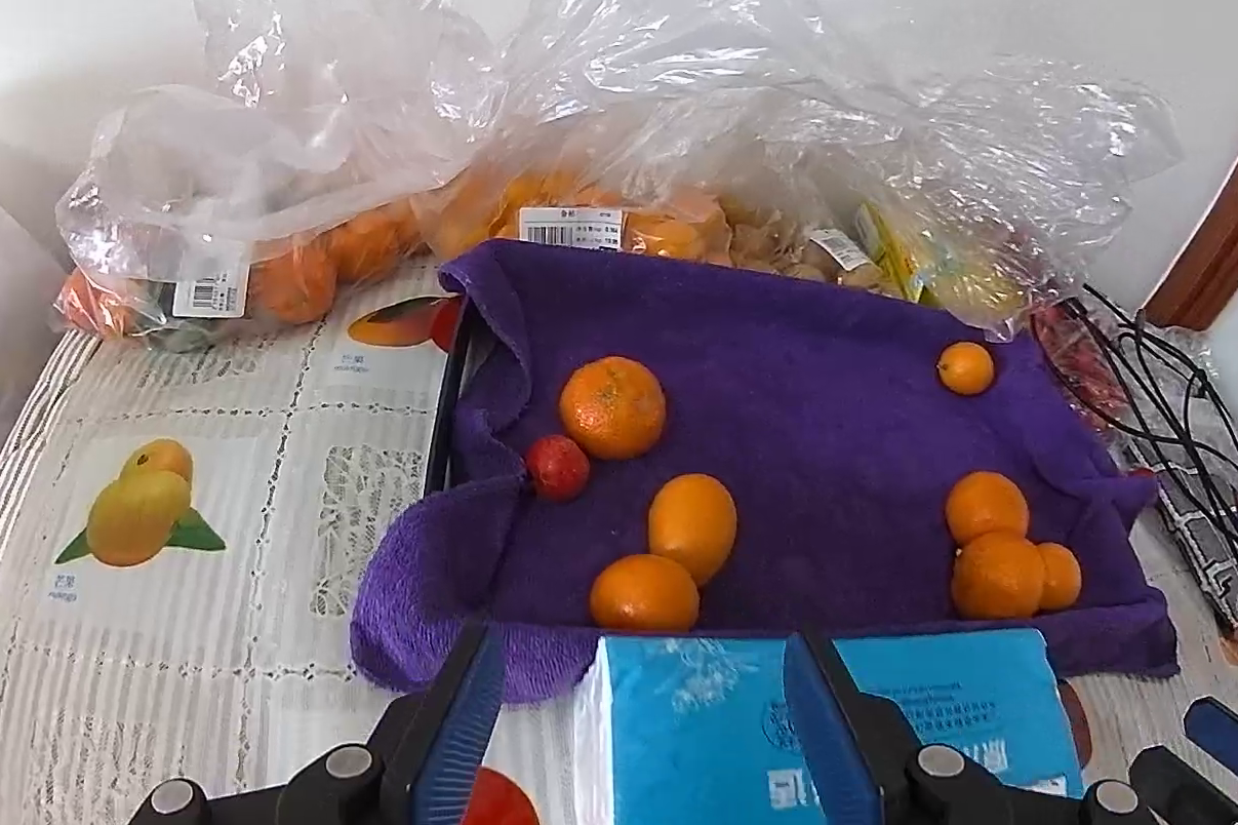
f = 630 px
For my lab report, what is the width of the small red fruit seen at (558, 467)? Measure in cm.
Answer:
2.3
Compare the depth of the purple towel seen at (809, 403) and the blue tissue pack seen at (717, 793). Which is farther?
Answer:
purple towel
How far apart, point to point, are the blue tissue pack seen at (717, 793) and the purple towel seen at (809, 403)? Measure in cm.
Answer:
22.0
